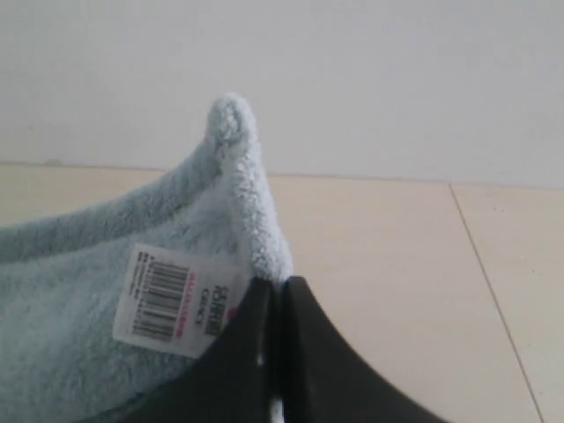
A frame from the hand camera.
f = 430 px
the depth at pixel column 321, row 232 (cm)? 61.4 cm
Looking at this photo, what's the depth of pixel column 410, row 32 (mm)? 479 mm
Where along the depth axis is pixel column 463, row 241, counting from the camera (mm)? 631 mm
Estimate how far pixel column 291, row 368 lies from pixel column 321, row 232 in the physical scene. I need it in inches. 21.0 in
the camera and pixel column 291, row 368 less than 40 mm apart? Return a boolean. False
